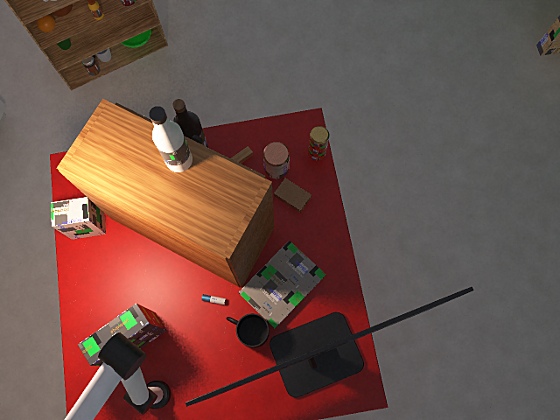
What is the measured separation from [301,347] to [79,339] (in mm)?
613

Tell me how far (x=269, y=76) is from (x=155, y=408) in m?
1.801

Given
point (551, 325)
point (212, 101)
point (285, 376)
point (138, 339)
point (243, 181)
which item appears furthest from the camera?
point (212, 101)

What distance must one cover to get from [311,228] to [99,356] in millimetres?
817

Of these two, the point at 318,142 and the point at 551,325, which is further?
the point at 551,325

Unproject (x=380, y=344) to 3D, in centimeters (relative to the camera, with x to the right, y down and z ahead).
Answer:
(42.8, 57.5, 241.5)

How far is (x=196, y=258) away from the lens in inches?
56.88

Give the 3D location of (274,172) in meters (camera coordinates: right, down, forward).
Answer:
(-0.017, -0.107, 1.603)

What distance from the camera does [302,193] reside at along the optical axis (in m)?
1.614

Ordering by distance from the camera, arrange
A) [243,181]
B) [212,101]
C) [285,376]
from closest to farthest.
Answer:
1. [243,181]
2. [285,376]
3. [212,101]

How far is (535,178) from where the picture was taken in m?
2.623

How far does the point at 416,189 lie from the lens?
2610mm

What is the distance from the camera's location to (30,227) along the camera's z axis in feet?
8.405

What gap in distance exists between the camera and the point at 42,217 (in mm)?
2575

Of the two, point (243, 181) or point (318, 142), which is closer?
point (243, 181)

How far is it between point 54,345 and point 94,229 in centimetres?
112.0

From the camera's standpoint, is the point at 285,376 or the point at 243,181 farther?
the point at 285,376

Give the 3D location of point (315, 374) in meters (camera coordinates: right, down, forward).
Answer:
(0.094, 0.436, 1.491)

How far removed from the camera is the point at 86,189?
1.284 meters

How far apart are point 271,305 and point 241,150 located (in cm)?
46.4

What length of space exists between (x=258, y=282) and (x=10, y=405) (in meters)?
1.492

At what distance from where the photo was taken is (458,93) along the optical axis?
9.013 ft

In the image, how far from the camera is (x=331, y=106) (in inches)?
107.48
